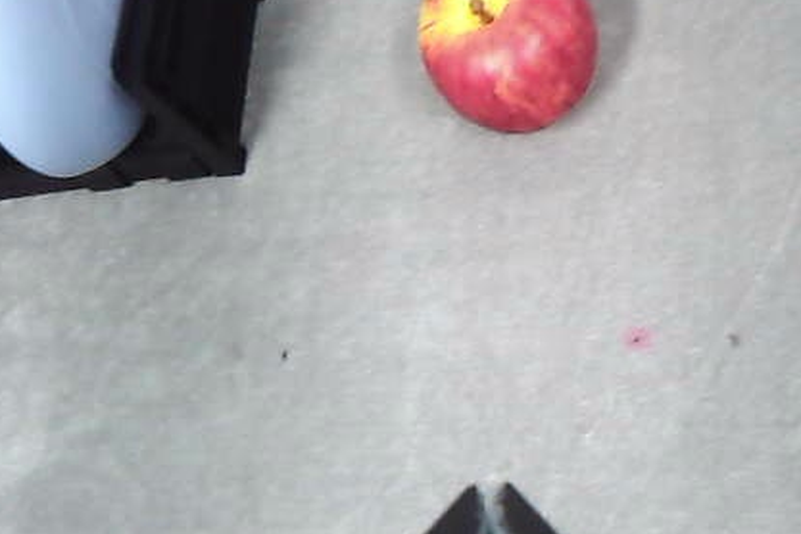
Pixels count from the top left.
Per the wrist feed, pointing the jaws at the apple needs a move up.
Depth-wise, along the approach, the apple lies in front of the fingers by 25 cm.
